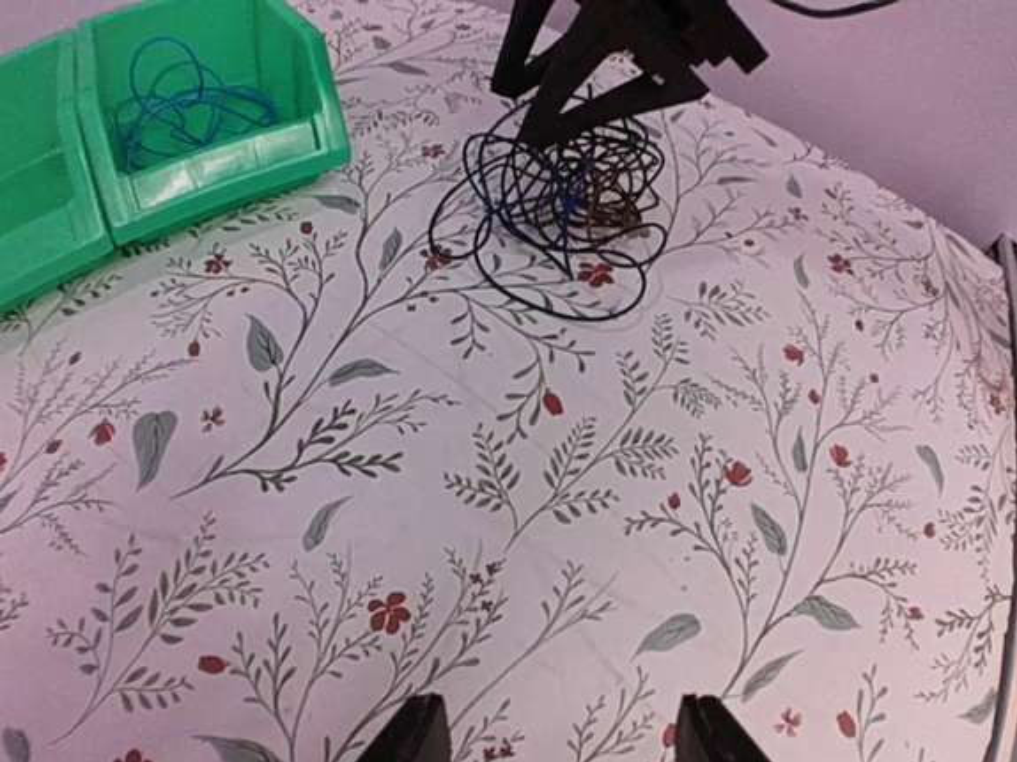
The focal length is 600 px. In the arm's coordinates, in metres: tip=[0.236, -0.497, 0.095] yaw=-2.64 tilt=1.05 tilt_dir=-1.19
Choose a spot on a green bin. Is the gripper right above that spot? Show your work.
Green bin: pixel (261, 45)
Where the gripper would land: (504, 745)
Error right in the image ≈ -0.180 m
Error up in the image ≈ 0.344 m
Image right, in the arm's axes = (cos(yaw), sin(yaw)) = (cos(-2.64), sin(-2.64)) = (-0.877, -0.481)
Image up, in the arm's axes = (-sin(yaw), cos(yaw)) = (0.481, -0.877)
Move = error right * image right + error up * image up = -0.180 * (-0.877, -0.481) + 0.344 * (0.481, -0.877) = (0.323, -0.215) m
Target = tip + move = (0.236, -0.497) + (0.323, -0.215) = (0.559, -0.712) m
Distance to move = sqrt(0.323^2 + (-0.215)^2) = 0.388 m
Lined up (within 0.02 m)? 0.388 >= 0.02, so no
